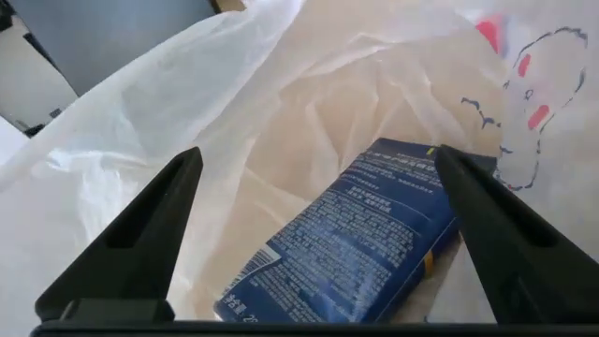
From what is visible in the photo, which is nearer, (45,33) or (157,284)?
(157,284)

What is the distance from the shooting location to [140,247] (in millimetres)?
74

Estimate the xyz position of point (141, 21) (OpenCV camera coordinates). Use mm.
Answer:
(-224, -211, 432)

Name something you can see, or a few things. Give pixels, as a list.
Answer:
- dark blue flat packet (364, 233)

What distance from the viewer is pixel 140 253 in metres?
0.073

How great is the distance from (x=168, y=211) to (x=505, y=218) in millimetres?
94

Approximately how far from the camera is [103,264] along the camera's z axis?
0.226 feet

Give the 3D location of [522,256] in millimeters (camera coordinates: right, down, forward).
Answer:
(53, 21, 73)

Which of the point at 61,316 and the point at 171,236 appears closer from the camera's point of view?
the point at 61,316

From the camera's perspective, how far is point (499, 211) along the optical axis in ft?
0.281

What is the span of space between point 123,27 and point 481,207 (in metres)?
0.537

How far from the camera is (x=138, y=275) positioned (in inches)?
2.74

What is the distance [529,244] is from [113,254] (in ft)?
0.331

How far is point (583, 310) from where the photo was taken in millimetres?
62

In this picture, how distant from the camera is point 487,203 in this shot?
0.291ft

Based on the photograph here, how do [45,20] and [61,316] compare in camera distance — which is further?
[45,20]

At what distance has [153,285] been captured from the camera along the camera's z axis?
7.8 cm

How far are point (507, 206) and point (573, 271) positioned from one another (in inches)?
0.90
